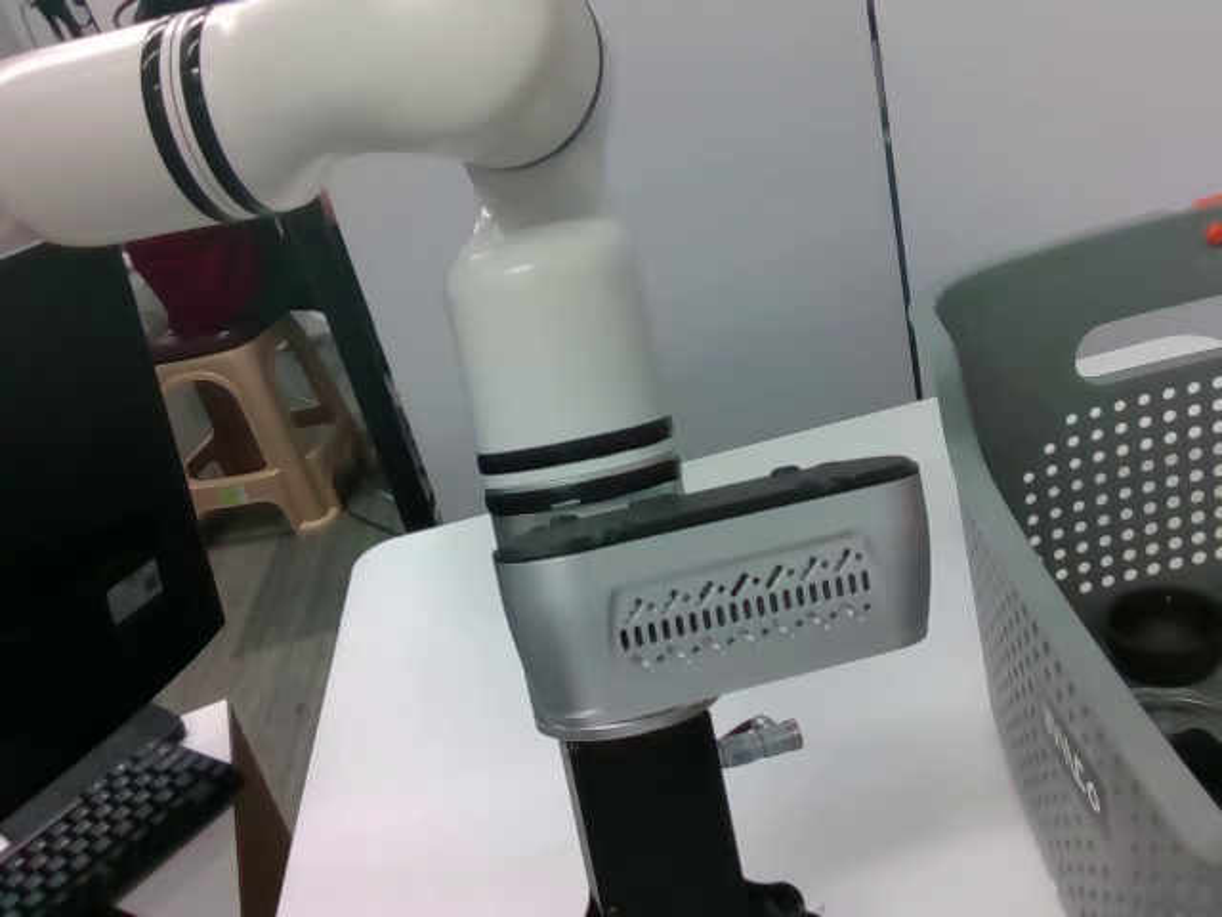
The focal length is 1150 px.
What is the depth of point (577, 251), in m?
0.33
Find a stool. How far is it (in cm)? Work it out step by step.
Position in the image: (291, 476)
Endpoints: (236, 328), (294, 530)
Size in the image = sqrt((294 - 236)^2 + (530 - 328)^2) = 210 px
Actual size: about 43.4 cm
Distance from the camera = focal length * actual size / size in the image = 1150 * 43.4 / 210 = 237.7 cm
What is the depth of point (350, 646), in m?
0.68
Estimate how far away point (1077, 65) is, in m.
0.78
